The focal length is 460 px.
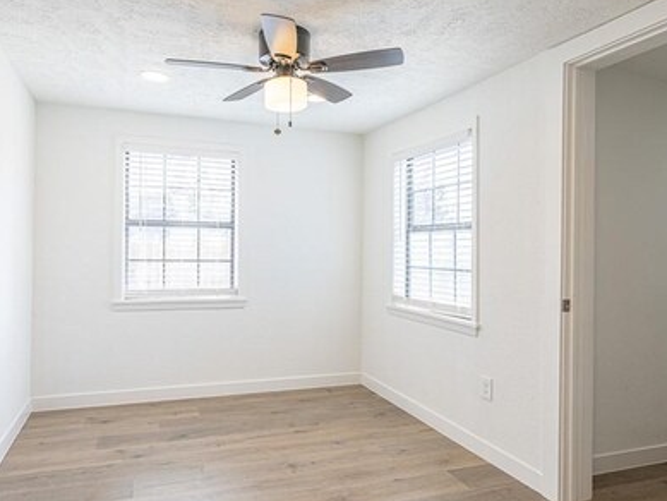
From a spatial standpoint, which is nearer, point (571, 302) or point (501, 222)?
point (571, 302)

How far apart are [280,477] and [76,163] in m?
2.79

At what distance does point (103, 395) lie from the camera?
11.8 feet

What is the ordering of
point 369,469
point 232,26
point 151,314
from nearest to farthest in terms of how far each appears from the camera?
point 232,26
point 369,469
point 151,314

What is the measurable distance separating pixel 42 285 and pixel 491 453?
343 cm

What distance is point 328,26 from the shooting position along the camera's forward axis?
229 cm

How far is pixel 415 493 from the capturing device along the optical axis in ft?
8.30

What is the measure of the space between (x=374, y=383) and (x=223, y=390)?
4.48 feet

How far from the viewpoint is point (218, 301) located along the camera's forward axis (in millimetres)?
3975

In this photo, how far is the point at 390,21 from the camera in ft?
7.42

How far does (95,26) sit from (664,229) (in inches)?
139

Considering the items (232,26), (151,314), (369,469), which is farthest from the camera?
(151,314)

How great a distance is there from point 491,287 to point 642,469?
142 cm

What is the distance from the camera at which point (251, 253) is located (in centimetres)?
410

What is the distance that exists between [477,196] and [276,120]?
5.90 ft

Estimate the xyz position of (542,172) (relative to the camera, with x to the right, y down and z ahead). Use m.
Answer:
(1.13, -0.43, 2.64)

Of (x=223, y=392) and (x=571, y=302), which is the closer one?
(x=571, y=302)

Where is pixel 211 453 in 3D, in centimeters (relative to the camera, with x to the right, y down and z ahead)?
(-78, 128, 287)

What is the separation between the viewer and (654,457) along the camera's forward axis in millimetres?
3080

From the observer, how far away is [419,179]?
3.78 meters

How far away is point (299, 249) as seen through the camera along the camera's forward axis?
4.30 m

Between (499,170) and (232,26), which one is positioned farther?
(499,170)

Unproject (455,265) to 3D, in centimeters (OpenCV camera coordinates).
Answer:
(86, 10, 339)
